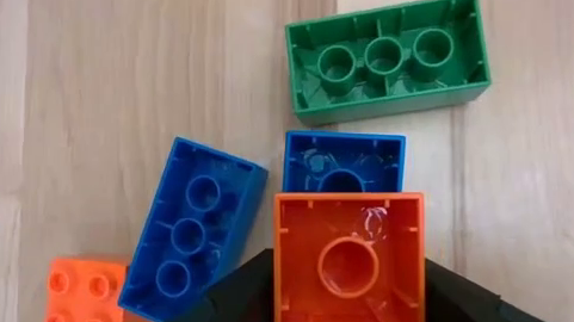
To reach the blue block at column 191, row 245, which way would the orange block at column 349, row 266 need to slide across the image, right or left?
left
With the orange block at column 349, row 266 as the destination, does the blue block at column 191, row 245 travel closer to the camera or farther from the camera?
closer
